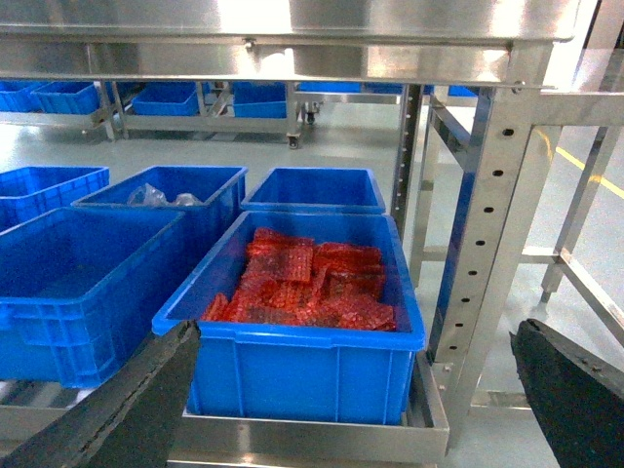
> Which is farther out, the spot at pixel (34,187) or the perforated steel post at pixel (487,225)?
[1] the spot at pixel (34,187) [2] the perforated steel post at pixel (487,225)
1
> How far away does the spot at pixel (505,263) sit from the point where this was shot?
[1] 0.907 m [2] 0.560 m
2
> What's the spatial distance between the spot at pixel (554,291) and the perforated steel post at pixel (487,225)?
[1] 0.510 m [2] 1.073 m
2
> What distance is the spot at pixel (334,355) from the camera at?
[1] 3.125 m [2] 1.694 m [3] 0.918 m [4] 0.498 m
4
